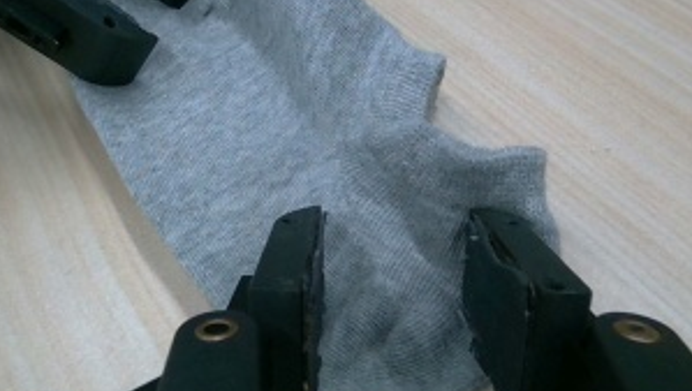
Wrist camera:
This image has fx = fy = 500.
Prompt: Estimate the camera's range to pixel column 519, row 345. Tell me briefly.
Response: 0.072 meters.

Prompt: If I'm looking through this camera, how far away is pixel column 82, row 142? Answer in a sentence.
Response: I'd estimate 0.149 meters.

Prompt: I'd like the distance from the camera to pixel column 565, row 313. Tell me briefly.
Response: Depth: 0.068 meters.

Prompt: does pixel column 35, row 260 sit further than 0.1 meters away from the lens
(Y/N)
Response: Y

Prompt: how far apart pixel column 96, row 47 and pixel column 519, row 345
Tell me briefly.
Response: About 0.110 meters.

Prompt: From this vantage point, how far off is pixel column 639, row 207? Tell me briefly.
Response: Looks like 0.124 meters.

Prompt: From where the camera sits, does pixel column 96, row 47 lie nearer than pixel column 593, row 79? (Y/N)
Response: Y

